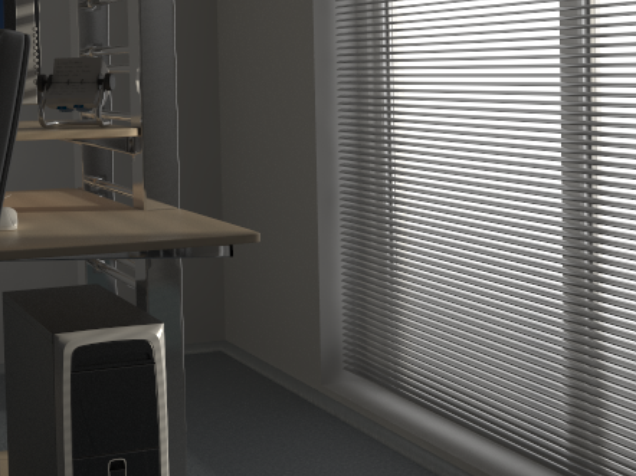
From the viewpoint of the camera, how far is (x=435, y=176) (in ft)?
10.7

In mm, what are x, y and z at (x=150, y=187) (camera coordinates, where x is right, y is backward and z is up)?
(-319, -2418, 96)

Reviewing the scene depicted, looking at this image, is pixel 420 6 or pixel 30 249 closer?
pixel 30 249

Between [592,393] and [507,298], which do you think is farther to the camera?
[507,298]

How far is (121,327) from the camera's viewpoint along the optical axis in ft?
7.19

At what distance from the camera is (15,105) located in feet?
4.05

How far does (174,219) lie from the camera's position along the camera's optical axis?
2.26m

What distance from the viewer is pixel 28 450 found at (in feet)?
7.85

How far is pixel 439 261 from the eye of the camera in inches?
138

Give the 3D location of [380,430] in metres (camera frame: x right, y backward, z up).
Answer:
(0.16, -3.47, -0.51)

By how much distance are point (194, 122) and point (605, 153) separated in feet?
6.74

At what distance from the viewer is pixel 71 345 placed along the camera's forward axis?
84.3 inches

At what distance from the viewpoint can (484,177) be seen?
3.04 m

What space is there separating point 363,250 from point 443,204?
50 centimetres

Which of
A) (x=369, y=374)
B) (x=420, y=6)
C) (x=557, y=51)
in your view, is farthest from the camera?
(x=369, y=374)

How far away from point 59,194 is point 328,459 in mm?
1042

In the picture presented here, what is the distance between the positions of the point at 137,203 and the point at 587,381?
1.02 meters

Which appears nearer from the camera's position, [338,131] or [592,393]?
[592,393]

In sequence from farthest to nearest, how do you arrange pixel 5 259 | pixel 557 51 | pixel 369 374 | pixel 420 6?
1. pixel 369 374
2. pixel 420 6
3. pixel 557 51
4. pixel 5 259

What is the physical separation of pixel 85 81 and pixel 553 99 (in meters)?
1.13

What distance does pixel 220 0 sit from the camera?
436 centimetres

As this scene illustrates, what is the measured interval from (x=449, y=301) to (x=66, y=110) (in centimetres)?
121

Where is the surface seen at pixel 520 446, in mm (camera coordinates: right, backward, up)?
(455, -3004, -470)
